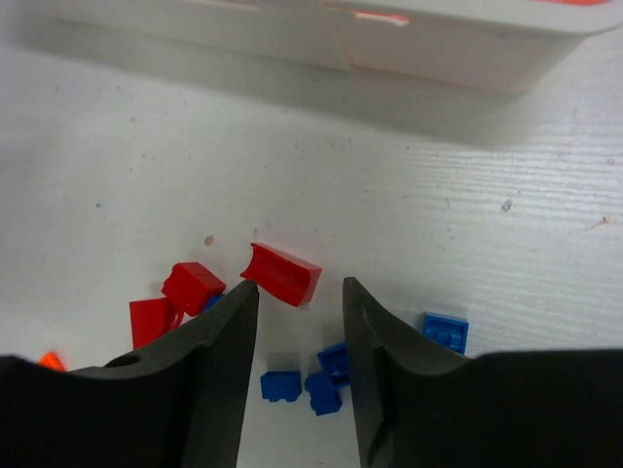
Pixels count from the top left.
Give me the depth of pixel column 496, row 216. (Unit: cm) 14.7 centimeters from the camera.
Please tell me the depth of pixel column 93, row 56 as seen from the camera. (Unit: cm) 20.8 centimeters or so.
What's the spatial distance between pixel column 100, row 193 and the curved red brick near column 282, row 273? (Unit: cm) Estimated: 11.5 centimeters.
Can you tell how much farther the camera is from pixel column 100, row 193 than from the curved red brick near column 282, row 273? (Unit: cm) Something like 4.1 centimeters.
